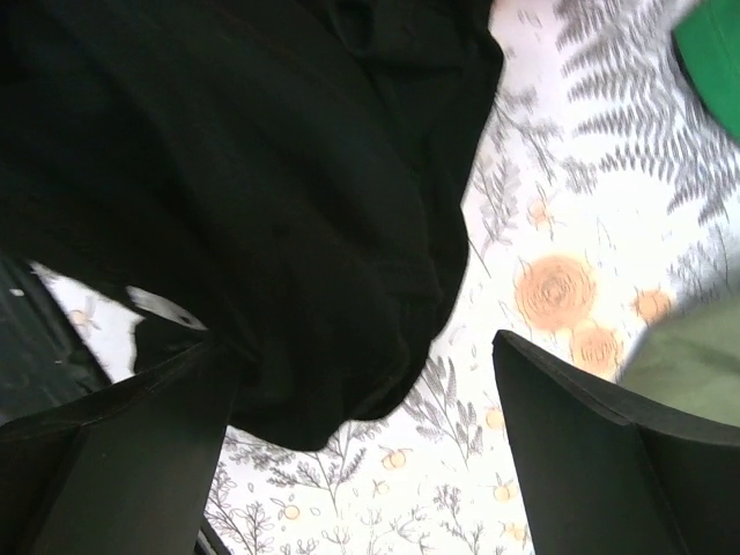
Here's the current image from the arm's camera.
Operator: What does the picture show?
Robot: A gripper's two dark fingers are over a white surface printed with plants and orange flowers, with a crumpled black cloth on it and green items at the right edge.
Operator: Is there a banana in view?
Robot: No, there is no banana in view.
Operator: Which is nearer in depth, the point at (690, 112) or the point at (416, 59)? Answer in JSON.
Robot: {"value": "point at (416, 59)"}
Operator: For this image, determine the depth of the point at (635, 251). Use meters. Answer in JSON.
Robot: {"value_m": 0.242}
Operator: Could you estimate how far the tabletop seen at (555, 231) is from the camera? Use meters. Answer in JSON.
Robot: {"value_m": 0.239}
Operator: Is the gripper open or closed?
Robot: The gripper is open.
